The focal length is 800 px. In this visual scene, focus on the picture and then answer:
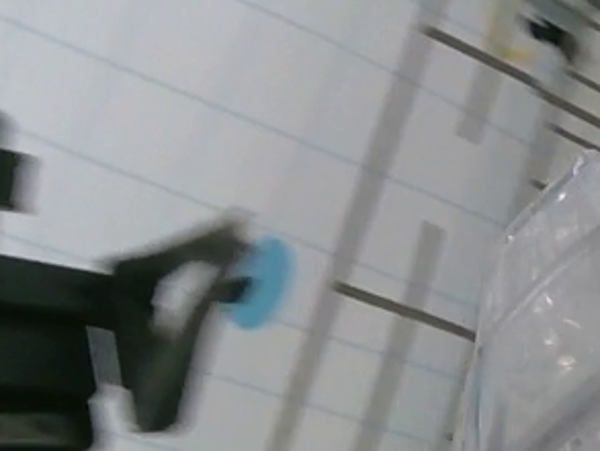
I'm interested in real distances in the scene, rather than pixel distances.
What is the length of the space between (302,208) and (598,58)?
30.1 centimetres

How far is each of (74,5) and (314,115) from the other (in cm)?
21.3

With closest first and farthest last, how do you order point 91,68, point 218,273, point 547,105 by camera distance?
point 218,273, point 91,68, point 547,105

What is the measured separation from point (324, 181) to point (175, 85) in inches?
5.97

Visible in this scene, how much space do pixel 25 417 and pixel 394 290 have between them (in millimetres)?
504

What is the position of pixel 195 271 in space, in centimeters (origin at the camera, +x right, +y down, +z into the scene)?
(-3.7, 1.7, 30.6)

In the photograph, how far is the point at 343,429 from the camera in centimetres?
74.7

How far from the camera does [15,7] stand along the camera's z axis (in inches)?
26.35

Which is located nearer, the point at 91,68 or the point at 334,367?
the point at 91,68

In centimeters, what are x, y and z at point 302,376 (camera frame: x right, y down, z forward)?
(0.4, 13.5, 73.6)

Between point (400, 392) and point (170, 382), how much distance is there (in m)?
0.507

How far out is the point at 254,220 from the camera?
28.32 inches

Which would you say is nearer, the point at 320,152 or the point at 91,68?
the point at 91,68

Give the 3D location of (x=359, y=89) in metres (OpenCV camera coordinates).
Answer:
(0.055, -0.125, 0.734)

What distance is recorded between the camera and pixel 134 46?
0.690 meters

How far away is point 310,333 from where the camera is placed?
2.412ft

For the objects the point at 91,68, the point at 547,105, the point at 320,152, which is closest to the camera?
the point at 91,68

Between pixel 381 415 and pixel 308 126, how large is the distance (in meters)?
0.277

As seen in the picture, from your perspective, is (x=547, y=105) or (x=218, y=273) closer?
(x=218, y=273)

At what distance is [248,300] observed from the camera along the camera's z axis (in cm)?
72.2

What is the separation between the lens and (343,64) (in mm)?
729

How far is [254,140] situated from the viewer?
2.348 ft

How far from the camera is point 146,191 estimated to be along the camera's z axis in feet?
2.293
